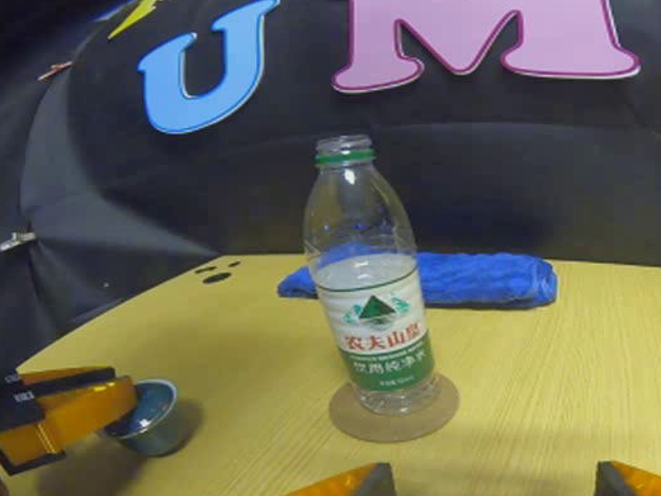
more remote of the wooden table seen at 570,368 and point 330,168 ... The wooden table seen at 570,368.
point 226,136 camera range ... 67 cm.
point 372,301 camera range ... 24 cm.
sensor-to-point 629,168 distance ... 40 cm.
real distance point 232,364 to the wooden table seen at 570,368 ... 33 cm.
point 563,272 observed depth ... 48 cm.
